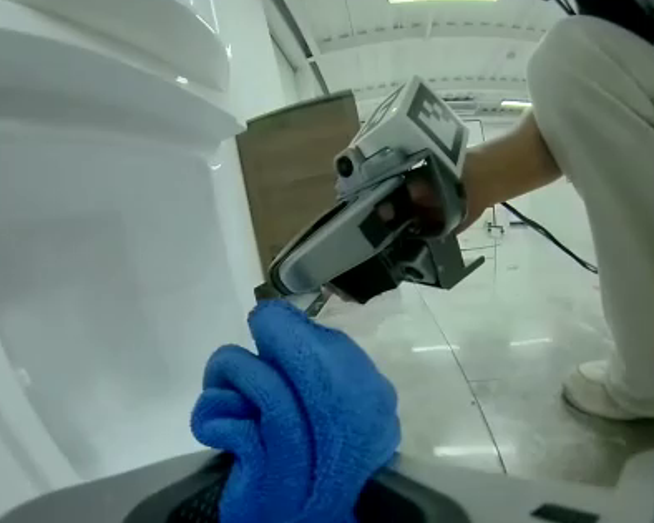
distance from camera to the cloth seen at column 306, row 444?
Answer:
2.6 inches.
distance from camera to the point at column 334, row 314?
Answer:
29.6 inches.
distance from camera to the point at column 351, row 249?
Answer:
6.2 inches.
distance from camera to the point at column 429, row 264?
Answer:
7.8 inches.
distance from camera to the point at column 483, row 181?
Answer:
8.8 inches.
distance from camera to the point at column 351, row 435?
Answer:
2.6 inches.
